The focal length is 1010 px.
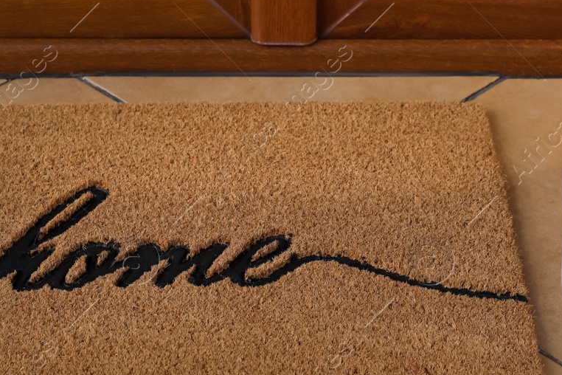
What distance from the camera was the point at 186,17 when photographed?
4.98ft

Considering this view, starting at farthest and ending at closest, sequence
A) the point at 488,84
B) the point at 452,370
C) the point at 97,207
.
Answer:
the point at 488,84
the point at 97,207
the point at 452,370

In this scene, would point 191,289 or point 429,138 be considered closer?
point 191,289

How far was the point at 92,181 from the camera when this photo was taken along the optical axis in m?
1.30

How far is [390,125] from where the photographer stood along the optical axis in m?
1.41

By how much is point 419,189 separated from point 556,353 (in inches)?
11.4

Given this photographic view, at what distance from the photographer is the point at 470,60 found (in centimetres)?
153

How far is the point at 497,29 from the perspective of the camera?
1533 millimetres

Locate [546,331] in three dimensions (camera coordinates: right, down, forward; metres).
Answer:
(0.29, 0.16, 1.12)

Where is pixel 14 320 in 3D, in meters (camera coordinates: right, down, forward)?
(-0.29, 0.14, 1.11)

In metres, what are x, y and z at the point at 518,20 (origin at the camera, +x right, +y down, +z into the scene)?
(0.36, -0.25, 1.52)

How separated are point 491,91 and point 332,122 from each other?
0.26 metres

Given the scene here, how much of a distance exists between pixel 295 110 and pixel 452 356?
1.63 ft

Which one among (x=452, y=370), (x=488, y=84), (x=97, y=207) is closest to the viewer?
(x=452, y=370)

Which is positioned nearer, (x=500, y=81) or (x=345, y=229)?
(x=345, y=229)

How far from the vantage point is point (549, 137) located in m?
1.42

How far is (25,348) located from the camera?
1.07 meters

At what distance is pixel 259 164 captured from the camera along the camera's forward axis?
1.34 meters

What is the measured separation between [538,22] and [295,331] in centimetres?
70

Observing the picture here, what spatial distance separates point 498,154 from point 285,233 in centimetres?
35

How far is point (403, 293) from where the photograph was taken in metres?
1.14

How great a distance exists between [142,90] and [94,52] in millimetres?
100

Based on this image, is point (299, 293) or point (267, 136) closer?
point (299, 293)
